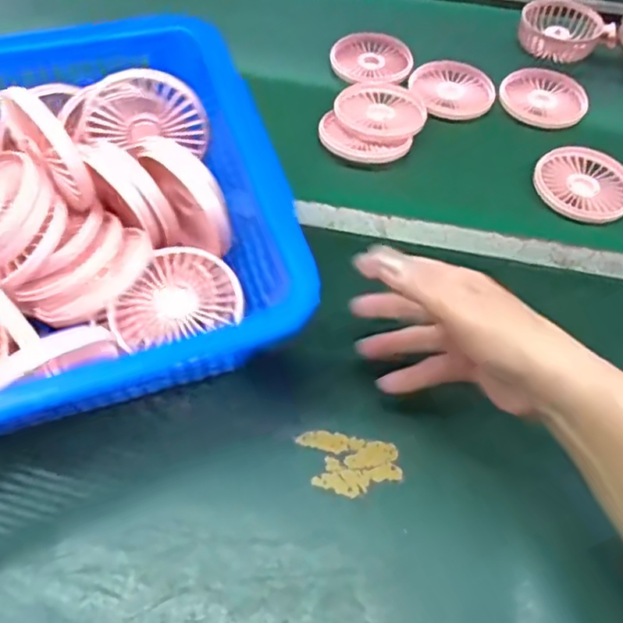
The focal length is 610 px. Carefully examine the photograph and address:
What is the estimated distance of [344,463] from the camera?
0.398 m

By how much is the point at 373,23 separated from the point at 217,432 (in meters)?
0.573

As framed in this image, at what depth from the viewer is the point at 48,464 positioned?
1.296 ft

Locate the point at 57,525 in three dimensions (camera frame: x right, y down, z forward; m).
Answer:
(-0.156, 0.131, 0.374)

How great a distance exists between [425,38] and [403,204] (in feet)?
0.905

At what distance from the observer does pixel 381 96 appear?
1.986 feet

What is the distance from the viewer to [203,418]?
41.5 cm

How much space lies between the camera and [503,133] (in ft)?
2.052

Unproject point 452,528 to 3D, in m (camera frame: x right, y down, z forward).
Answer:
(0.087, 0.133, 0.374)

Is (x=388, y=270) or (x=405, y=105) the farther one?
(x=405, y=105)

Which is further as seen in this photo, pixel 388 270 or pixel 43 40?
pixel 43 40

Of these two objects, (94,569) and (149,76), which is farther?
(149,76)

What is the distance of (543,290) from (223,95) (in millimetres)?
283

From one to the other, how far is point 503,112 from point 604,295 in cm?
25.0

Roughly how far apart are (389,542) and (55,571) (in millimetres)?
200

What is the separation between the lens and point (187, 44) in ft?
1.491

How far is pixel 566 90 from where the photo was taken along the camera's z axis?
0.643m

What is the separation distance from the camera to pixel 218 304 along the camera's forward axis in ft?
1.381

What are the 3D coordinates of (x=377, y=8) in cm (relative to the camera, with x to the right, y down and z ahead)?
(8.1, -37.2, 74.7)

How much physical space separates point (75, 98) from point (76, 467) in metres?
0.261

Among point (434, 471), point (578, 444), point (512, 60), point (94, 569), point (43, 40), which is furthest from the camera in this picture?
point (512, 60)

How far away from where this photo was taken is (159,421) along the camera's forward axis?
0.412m

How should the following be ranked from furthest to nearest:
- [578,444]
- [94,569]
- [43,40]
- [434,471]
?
[43,40]
[434,471]
[94,569]
[578,444]
